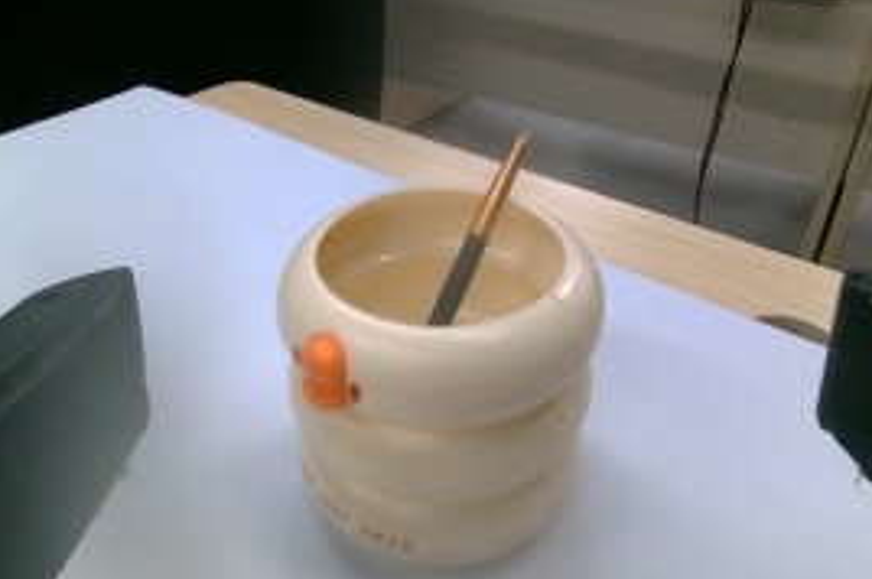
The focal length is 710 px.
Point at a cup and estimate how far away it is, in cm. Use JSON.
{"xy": [440, 408], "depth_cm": 19.0}
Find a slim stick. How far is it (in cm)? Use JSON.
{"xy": [470, 265], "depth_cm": 22.8}
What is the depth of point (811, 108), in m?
1.289
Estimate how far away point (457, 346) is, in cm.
18.6
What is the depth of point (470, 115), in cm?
216.8
